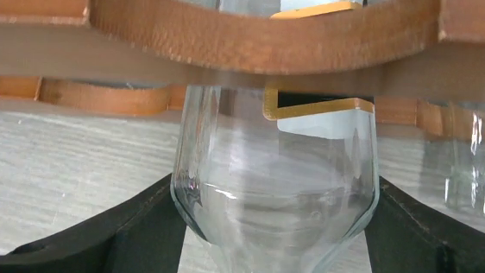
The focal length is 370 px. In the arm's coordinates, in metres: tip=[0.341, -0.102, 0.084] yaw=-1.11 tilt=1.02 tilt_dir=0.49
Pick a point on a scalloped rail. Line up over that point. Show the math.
Scalloped rail: at (265, 36)
Where the gripper would land: (273, 181)
Error right in the picture ≈ 0.002 m
Error up in the picture ≈ 0.035 m
Picture right, in the arm's axes = (cos(yaw), sin(yaw)) = (cos(-1.11), sin(-1.11)) = (0.445, -0.896)
Picture up, in the arm's axes = (-sin(yaw), cos(yaw)) = (0.896, 0.445)
Move = error right * picture right + error up * picture up = 0.002 * (0.445, -0.896) + 0.035 * (0.896, 0.445) = (0.032, 0.014) m
Target = tip + move = (0.341, -0.102) + (0.032, 0.014) = (0.373, -0.088) m
Distance to move = sqrt(0.032^2 + 0.014^2) = 0.035 m
Already lined up (within 0.02 m)? 0.035 >= 0.02, so no
